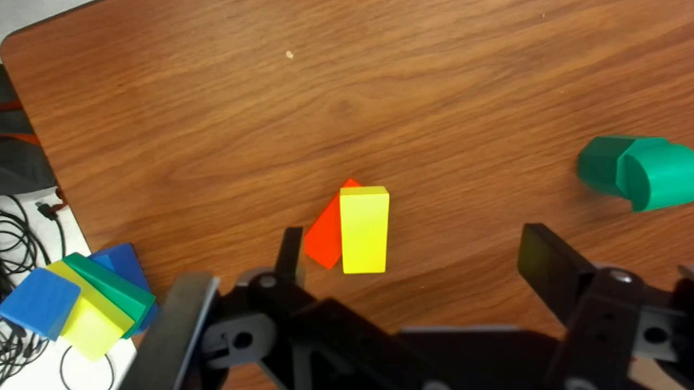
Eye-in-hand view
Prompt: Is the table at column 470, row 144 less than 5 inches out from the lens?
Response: no

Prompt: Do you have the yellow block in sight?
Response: yes

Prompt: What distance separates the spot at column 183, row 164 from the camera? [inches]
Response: 11.4 inches, roughly.

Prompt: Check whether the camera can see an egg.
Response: no

